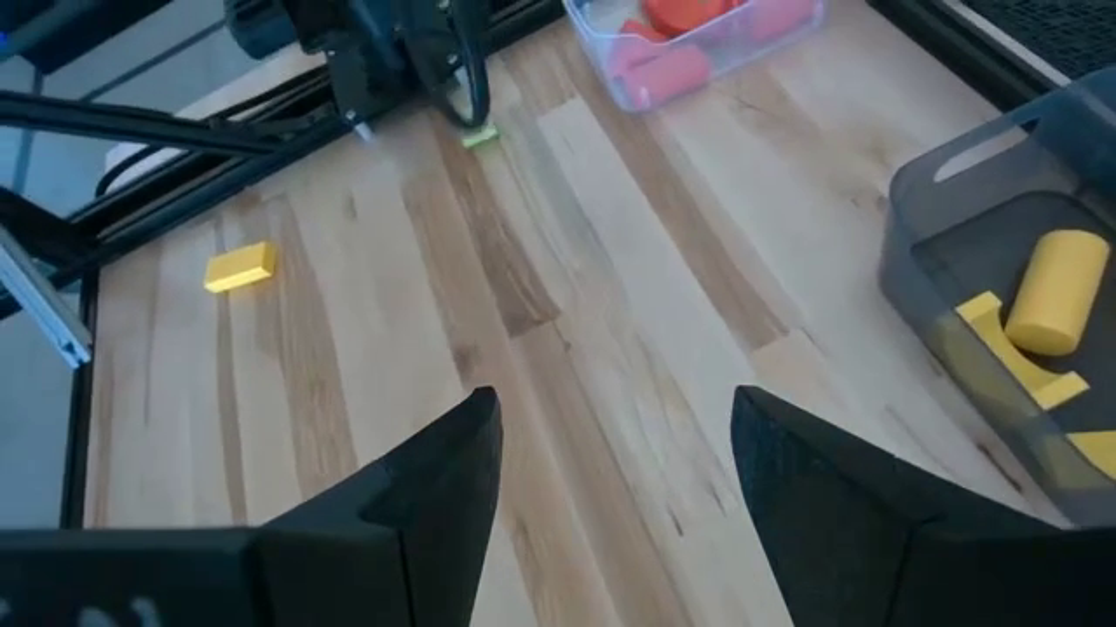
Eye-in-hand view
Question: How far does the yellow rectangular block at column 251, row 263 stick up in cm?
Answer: It's 1.6 centimeters tall.

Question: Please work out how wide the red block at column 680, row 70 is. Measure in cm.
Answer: Probably around 3.5 centimeters.

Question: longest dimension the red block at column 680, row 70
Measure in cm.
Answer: It measures roughly 6.4 centimeters.

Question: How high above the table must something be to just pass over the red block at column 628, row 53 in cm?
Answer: Its top is 5.9 centimeters up.

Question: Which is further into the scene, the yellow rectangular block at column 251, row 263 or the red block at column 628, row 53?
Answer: That would be the yellow rectangular block.

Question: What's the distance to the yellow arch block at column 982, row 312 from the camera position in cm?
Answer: Close to 28.8 centimeters.

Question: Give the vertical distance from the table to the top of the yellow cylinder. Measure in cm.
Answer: Its top is 3.3 centimeters up.

